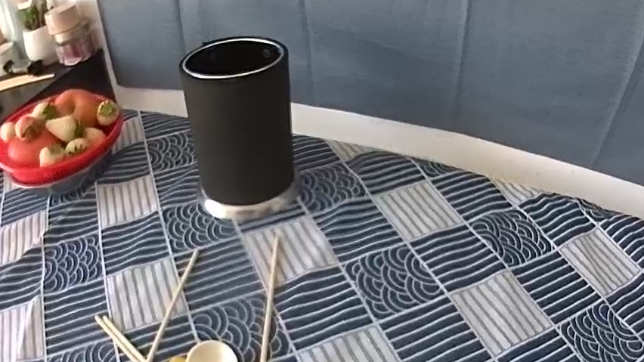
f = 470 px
**Question:** To drag the red strawberry basket at column 23, row 174 away from the centre of the photo, which way should it be pulled, right or left?
**Answer:** left

**Question:** If the robot turns its camera a little to the left, does the red strawberry basket at column 23, row 174 move toward the middle of the view?
**Answer:** yes

